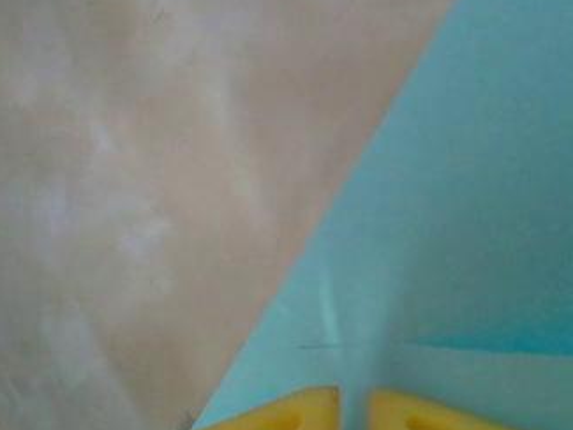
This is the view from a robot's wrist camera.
Query: Tell me the distance from the viewpoint to the spot at column 533, row 43. Measure in inches. Roughly is fine. Just the number.
Result: 3
Query: So how far is the spot at column 519, row 399 from the spot at column 99, row 48? Measure in inches. Roughly is fine. Just the number.
Result: 4
Query: What's the distance to the spot at column 376, row 411 from the camera position? Measure in inches. Roughly is fine. Just the number.
Result: 3
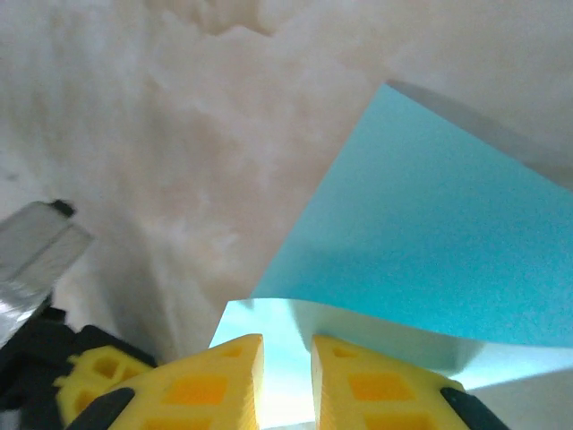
Query: Tell me the distance from the viewpoint to the spot at column 297, row 284. Measure in inches. Roughly is fine. Just the number.
Result: 5
Query: So how far is the spot at column 22, row 296 from the spot at column 68, row 111? Measure in inches. Roughly is fine. Just the number.
Result: 6
Query: What's the distance to the spot at column 49, row 98 from the camera position? Measure in inches. Roughly is fine. Just the number.
Result: 9
